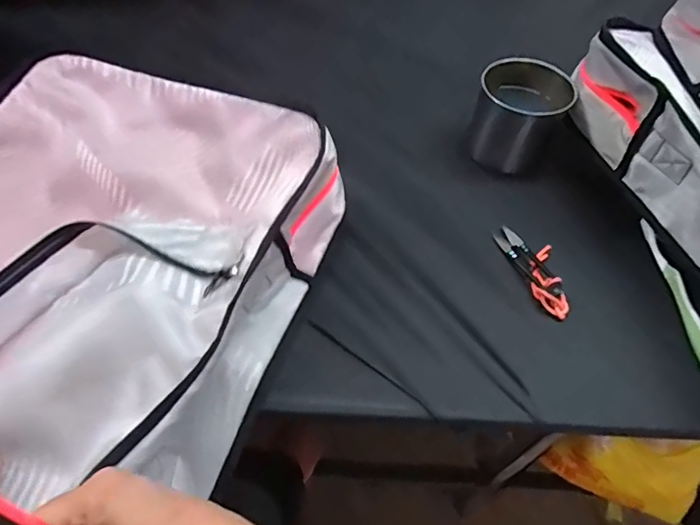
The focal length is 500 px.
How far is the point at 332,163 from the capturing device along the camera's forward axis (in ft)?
1.52

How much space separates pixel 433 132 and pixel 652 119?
35.7cm

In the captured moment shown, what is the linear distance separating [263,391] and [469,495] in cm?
80.0

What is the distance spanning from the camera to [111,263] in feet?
1.42

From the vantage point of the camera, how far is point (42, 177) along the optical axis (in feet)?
1.52

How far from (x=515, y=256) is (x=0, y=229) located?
1.666ft

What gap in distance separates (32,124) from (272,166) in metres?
0.25

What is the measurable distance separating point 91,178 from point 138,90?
0.11 meters

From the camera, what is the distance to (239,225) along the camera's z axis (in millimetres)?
439

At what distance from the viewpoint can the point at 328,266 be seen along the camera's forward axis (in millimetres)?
523

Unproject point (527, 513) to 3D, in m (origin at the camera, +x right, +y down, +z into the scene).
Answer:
(0.360, 0.514, 1.038)

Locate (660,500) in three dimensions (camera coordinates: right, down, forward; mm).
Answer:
(403, 311, 672)

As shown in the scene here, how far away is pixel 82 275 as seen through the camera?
0.43 m

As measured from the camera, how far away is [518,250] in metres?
0.53

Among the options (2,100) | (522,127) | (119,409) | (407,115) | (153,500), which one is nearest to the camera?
(153,500)

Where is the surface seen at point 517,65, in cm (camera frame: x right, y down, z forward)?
(18.8, -22.3, 57.3)

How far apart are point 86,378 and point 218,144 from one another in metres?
0.24

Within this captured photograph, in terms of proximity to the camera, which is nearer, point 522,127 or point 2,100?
point 2,100

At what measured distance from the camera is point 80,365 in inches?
15.16

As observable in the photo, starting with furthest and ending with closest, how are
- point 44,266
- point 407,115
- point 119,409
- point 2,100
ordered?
point 407,115 → point 2,100 → point 44,266 → point 119,409

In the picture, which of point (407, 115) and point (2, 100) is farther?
point (407, 115)

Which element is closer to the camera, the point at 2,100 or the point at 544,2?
the point at 2,100

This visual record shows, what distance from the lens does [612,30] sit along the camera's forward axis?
0.51m
